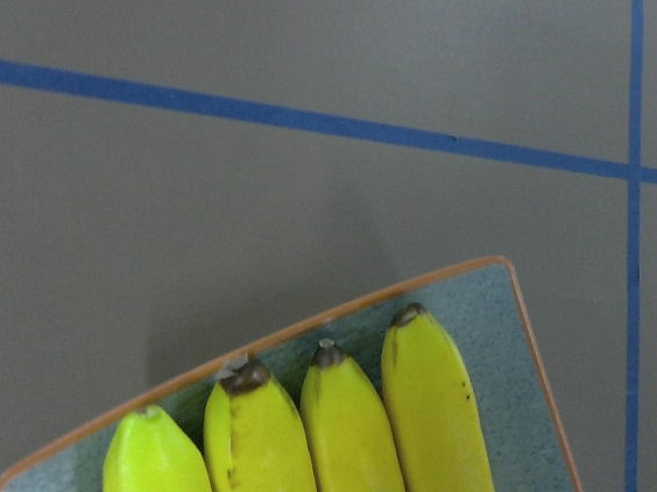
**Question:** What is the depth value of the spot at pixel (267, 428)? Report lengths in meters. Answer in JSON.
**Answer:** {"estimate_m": 0.182}

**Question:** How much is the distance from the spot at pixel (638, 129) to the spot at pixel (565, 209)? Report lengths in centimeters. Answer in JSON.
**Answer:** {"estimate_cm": 8.2}

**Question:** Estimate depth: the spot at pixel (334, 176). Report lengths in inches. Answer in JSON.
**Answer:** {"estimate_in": 11.0}

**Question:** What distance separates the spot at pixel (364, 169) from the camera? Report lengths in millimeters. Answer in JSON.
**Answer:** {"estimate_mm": 284}

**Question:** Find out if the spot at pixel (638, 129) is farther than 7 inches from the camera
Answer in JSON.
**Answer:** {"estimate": true}

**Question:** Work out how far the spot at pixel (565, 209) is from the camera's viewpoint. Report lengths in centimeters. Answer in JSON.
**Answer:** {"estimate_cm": 32.5}

